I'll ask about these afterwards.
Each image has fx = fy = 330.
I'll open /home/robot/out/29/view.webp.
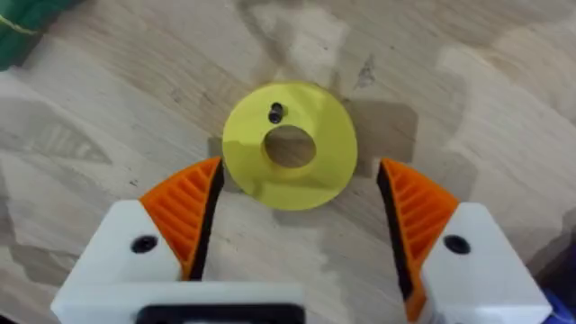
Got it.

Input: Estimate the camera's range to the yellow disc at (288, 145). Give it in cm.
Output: 23.3
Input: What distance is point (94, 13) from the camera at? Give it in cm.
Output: 21.7
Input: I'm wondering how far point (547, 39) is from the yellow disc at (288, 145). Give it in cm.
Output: 16.9
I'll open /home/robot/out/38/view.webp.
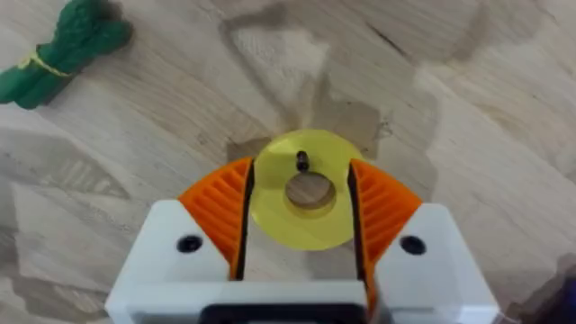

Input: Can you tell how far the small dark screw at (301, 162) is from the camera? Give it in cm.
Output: 21.2
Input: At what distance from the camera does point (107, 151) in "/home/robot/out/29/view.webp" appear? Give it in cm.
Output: 25.4
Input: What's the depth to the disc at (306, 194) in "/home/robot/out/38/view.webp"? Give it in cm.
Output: 24.7
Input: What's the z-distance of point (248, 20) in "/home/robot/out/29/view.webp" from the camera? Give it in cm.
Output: 20.8
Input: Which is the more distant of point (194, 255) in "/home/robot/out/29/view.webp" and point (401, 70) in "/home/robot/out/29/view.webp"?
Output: point (401, 70) in "/home/robot/out/29/view.webp"
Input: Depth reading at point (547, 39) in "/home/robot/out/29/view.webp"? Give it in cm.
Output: 19.3
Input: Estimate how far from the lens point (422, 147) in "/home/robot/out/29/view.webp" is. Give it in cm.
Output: 22.4
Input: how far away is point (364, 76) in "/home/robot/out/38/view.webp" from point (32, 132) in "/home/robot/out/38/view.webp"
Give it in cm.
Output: 25.0
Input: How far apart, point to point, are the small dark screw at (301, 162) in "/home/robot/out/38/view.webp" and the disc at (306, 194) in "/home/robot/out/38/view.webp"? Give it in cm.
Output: 4.3
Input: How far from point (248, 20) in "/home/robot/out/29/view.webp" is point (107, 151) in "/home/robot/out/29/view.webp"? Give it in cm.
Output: 14.9
